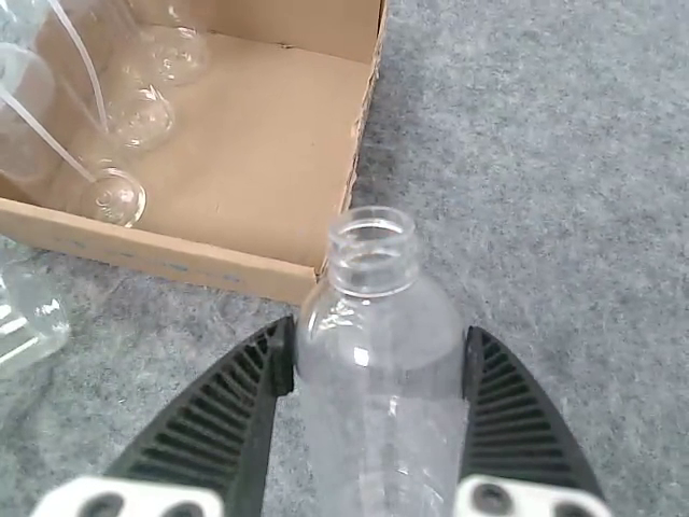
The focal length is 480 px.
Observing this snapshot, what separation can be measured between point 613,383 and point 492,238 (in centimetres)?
9.5

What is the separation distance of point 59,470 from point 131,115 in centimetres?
19.7

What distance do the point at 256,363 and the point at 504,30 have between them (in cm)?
32.0

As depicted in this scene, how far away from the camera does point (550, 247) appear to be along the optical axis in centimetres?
27.3

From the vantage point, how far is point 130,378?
233 millimetres

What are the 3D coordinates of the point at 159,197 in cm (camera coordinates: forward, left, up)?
(27.3, 10.9, 3.4)

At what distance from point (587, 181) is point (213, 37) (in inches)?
10.16

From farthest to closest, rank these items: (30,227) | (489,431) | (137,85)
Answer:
(137,85)
(30,227)
(489,431)

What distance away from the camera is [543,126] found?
1.013 ft

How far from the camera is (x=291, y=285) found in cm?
21.6

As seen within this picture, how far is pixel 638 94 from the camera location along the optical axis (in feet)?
1.061

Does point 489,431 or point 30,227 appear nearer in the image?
point 489,431

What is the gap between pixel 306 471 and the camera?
0.219 m

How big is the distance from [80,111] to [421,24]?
23.1 centimetres

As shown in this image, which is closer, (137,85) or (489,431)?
(489,431)

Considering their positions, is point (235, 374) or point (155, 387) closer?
point (235, 374)

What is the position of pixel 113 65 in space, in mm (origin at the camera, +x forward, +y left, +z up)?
(312, 155, 124)

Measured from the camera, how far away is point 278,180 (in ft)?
0.924

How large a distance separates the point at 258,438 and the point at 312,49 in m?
0.283

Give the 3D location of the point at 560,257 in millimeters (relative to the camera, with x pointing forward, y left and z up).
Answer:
(270, -114, 1)

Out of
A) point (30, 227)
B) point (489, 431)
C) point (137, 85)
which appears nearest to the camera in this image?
point (489, 431)

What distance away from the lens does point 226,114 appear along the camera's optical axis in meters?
0.298

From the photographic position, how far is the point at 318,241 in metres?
0.268
